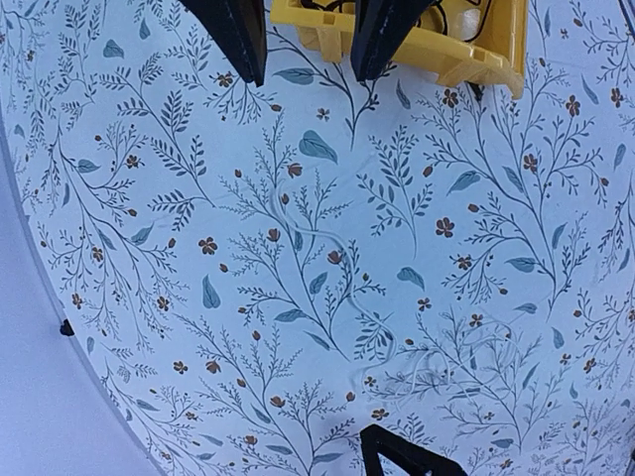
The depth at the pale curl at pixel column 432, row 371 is 29.3 cm.
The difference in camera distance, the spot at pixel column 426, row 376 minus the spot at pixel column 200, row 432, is -4.7 cm.
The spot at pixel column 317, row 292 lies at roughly 28.5 cm from the camera.
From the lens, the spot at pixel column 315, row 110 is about 25.1 cm away.
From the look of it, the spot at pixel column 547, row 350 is 27.8 cm from the camera.
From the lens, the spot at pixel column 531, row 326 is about 27.3 cm away.
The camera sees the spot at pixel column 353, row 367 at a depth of 29.9 cm.
